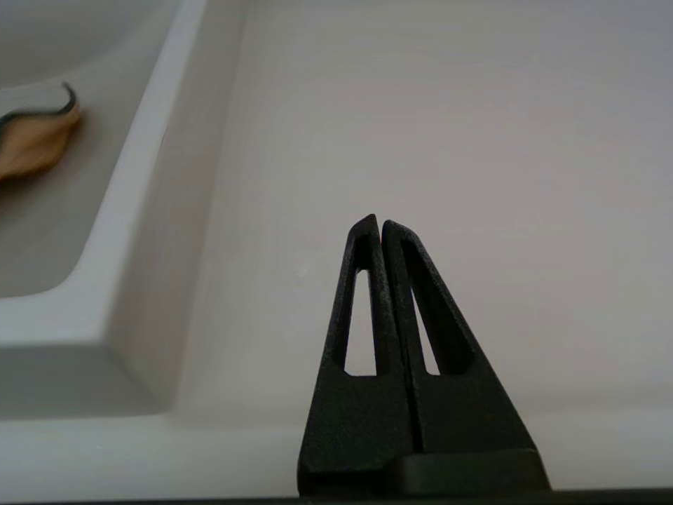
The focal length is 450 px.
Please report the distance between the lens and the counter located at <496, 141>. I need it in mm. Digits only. 288
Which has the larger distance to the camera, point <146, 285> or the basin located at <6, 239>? basin located at <6, 239>
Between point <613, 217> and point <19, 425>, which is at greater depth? point <613, 217>
